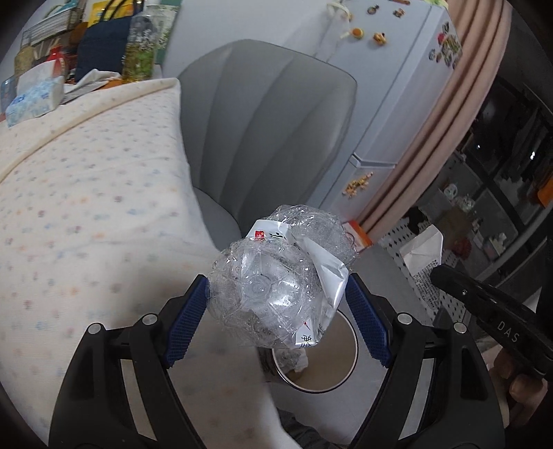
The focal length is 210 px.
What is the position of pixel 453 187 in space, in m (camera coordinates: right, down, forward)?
(2.233, -0.428, 1.957)

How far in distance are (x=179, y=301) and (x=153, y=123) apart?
27.4 centimetres

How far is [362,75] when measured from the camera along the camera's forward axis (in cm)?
69.1

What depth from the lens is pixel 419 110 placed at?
2.460ft

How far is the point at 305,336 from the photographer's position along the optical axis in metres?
0.09

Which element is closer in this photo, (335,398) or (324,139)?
(324,139)

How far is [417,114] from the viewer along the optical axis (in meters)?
0.77

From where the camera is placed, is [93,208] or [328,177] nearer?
[93,208]

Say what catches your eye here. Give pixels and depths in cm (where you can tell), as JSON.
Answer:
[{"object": "crumpled clear plastic bottle", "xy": [273, 287]}, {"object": "round bin", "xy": [346, 373], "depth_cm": 40.6}, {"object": "blue bag", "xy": [100, 52]}]

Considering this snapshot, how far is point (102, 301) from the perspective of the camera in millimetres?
91

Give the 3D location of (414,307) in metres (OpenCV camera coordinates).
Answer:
(0.961, 0.599, 1.159)

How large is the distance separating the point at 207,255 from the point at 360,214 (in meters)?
1.36

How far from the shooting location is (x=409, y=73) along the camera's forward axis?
53.1 centimetres

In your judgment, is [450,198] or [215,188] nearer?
[215,188]

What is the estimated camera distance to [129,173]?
0.558 feet

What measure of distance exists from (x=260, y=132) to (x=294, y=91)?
12.6cm

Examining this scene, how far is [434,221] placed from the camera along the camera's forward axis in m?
2.17

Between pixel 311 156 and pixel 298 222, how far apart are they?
266 mm
